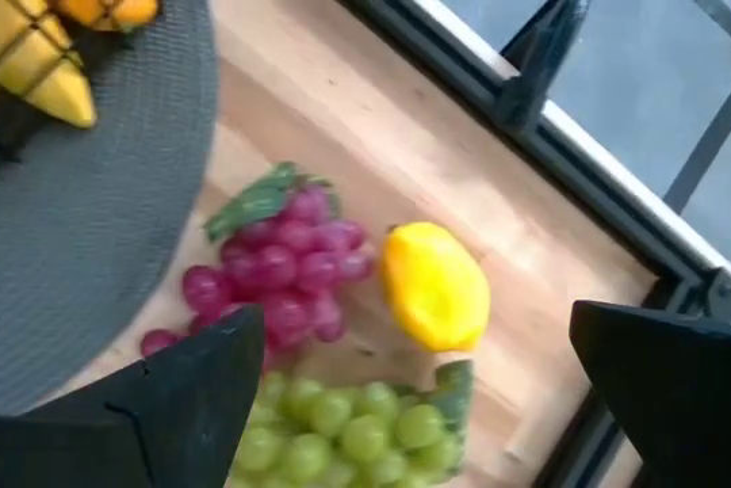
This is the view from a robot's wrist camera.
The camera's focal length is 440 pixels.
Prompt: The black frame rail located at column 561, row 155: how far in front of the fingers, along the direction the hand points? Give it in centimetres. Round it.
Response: Estimated 16 centimetres.

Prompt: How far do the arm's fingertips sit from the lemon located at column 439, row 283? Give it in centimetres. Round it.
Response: It measures 10 centimetres.

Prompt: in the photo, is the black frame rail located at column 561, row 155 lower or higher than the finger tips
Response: The black frame rail located at column 561, row 155 is higher in the photo.

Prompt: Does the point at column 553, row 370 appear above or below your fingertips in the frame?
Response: The point at column 553, row 370 appears below the fingertips in the frame.

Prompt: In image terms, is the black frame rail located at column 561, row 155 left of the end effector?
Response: No

